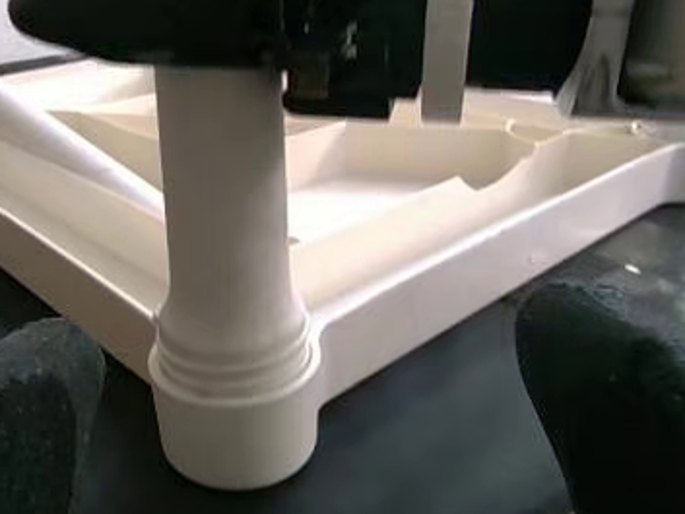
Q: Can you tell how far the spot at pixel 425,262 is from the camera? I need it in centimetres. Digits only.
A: 31.1
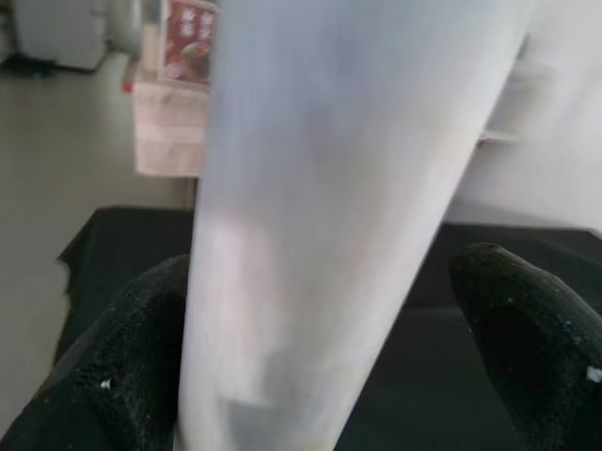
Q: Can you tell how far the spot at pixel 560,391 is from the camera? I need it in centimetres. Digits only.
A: 6.1
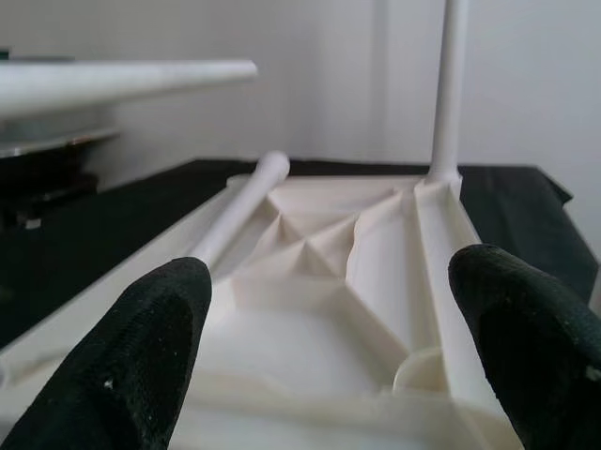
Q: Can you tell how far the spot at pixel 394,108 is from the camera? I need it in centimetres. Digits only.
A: 79.6
